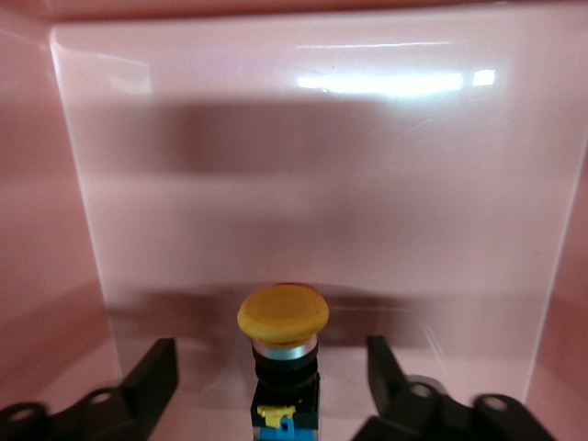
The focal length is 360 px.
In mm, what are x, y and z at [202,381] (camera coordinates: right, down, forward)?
(-53, 90, 198)

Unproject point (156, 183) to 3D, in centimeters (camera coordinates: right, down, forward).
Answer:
(-6.5, -1.8, 16.4)

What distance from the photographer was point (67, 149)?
0.160 metres

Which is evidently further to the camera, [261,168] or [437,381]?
[437,381]

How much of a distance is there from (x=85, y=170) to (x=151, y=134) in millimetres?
37

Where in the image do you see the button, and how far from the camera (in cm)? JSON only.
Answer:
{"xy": [283, 317], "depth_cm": 15.4}

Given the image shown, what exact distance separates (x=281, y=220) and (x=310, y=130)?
42mm

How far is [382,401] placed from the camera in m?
0.126

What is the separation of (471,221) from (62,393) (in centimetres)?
20.5

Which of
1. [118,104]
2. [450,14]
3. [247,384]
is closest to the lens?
[450,14]

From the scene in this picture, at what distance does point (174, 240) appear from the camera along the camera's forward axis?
0.172 meters

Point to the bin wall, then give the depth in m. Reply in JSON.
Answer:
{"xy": [304, 138], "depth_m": 0.152}

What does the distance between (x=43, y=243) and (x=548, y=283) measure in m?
0.225

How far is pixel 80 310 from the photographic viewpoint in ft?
0.566

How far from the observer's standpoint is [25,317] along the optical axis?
146 mm

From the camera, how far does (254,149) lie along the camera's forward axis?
0.155 meters

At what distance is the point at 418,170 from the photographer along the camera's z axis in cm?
15.2

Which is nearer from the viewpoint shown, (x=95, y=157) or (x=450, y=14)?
(x=450, y=14)

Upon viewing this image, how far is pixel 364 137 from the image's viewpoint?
0.150 metres
